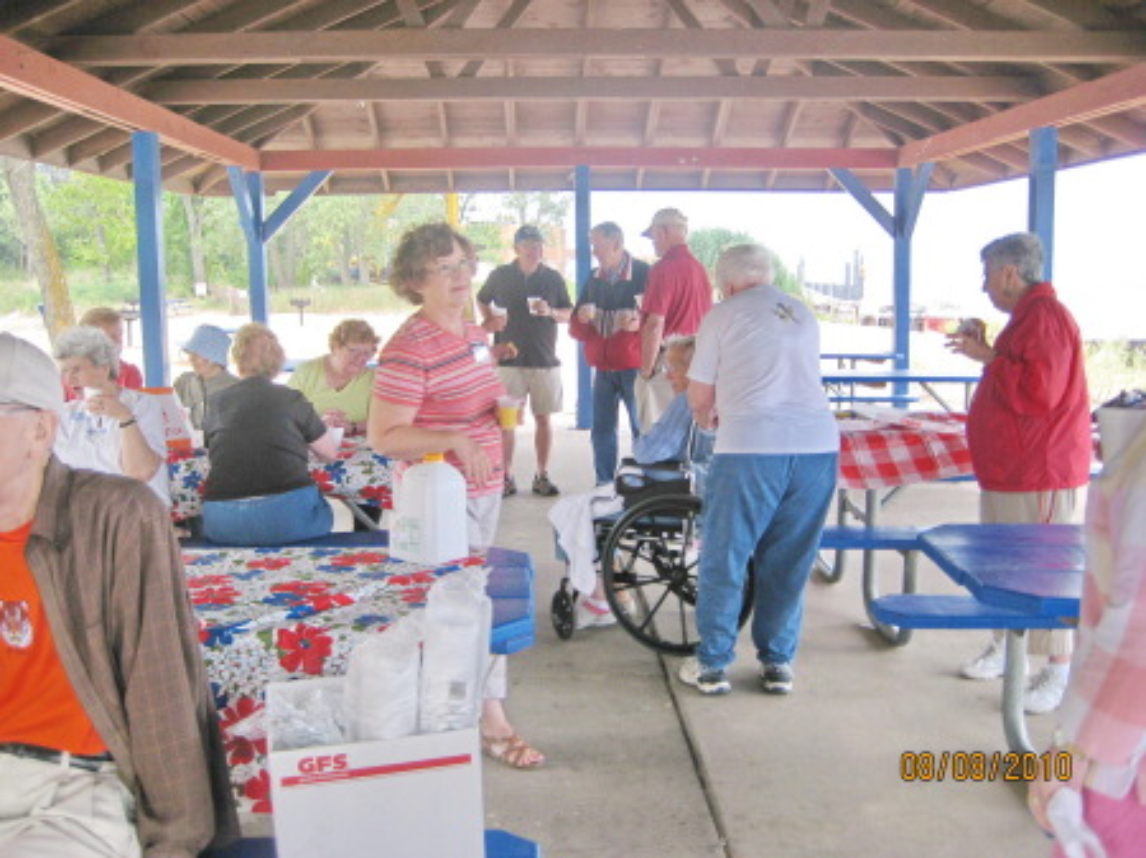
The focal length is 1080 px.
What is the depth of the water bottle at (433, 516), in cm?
213.5
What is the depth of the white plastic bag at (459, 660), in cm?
147.7
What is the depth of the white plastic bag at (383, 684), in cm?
142.2
